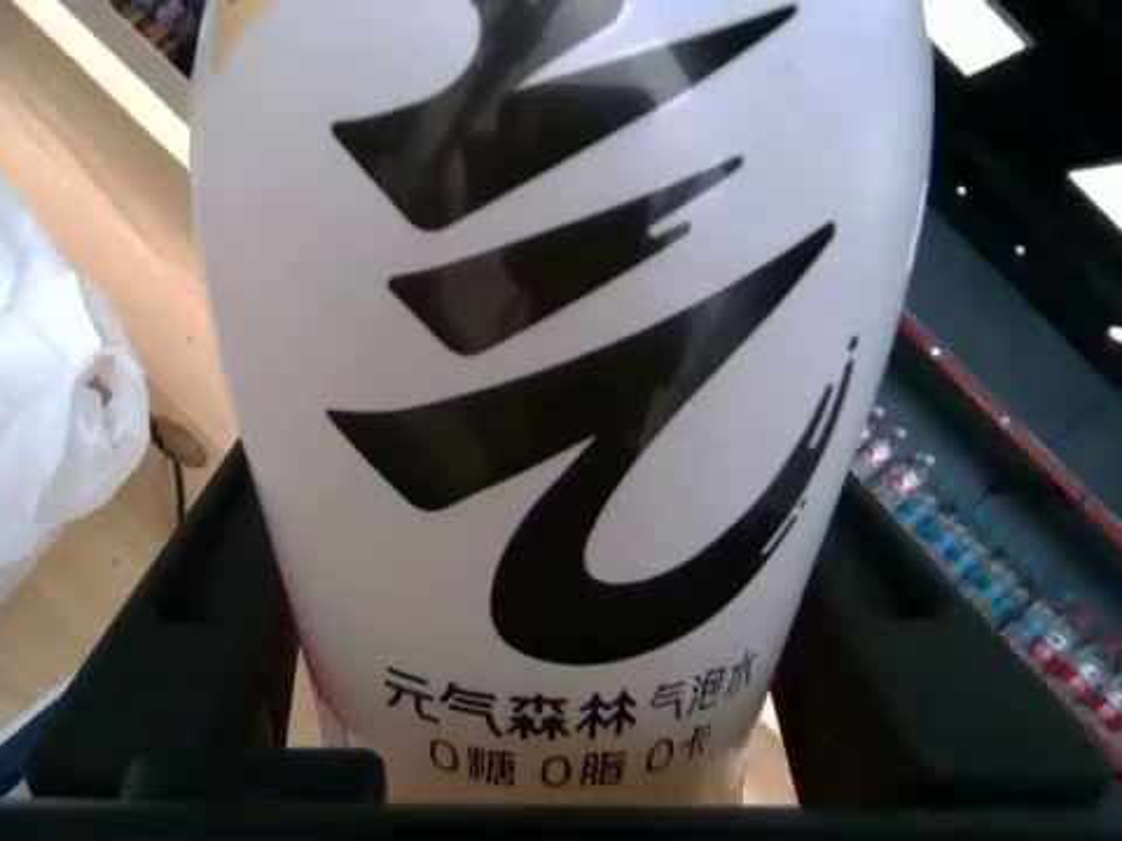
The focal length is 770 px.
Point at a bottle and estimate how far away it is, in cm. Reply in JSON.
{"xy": [548, 199], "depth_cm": 5.3}
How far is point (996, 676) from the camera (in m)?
0.073
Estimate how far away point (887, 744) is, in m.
0.070
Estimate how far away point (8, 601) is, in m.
0.325
